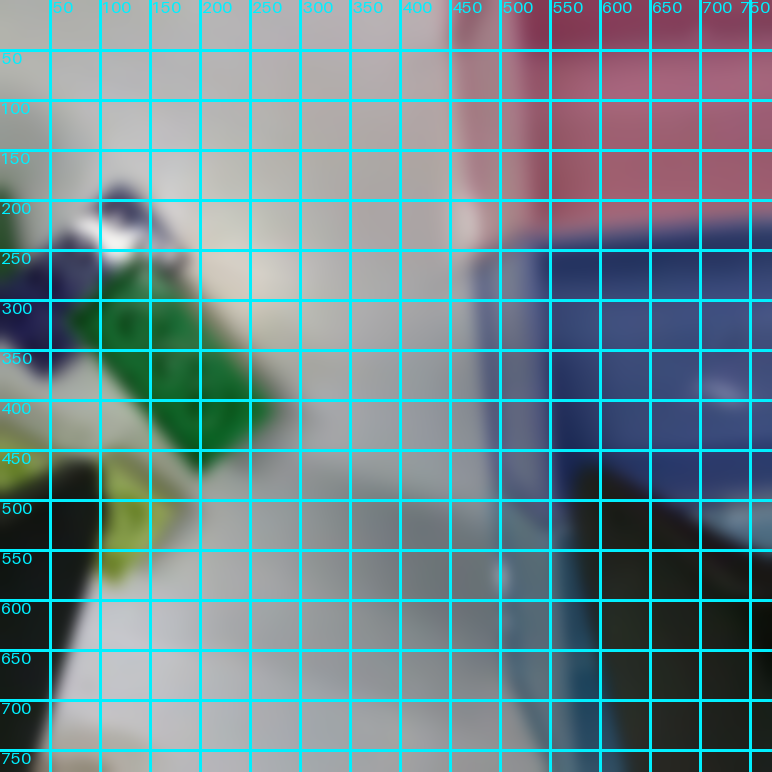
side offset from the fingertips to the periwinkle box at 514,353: 4.6 centimeters to the right
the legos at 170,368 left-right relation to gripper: left
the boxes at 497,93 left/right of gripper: right
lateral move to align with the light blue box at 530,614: 5.4 centimeters to the right
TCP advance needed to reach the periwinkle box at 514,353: 6.9 centimeters
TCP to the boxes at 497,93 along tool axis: 11.5 centimeters
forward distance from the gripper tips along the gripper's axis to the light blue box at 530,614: 2.0 centimeters
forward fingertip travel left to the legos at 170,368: 8.4 centimeters
